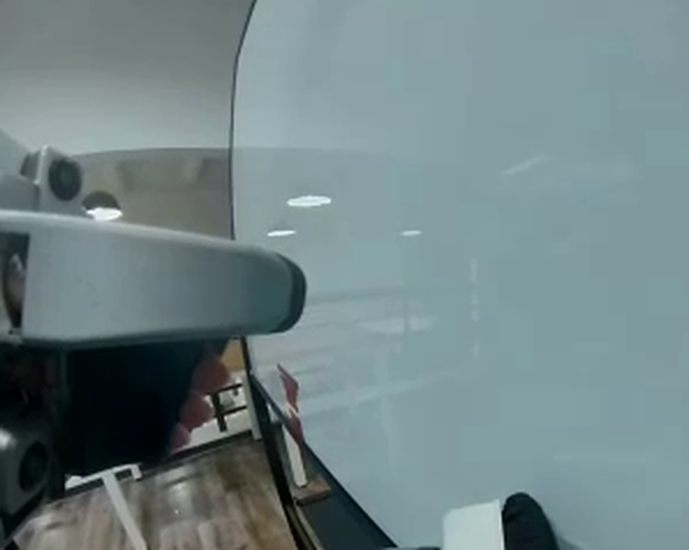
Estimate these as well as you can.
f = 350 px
Out of pixel (616,500) and pixel (442,158), which is closer in? Answer: pixel (616,500)
Out of pixel (498,306) and pixel (609,396), which is closer in? Answer: pixel (609,396)
Out of pixel (539,174) and pixel (618,442), which is closer in? Answer: pixel (618,442)
distance from pixel (616,500) to pixel (618,442)? Answer in mm. Answer: about 22 mm
what is distance between pixel (609,396) and pixel (498,306)
Answer in mm. Answer: about 57 mm
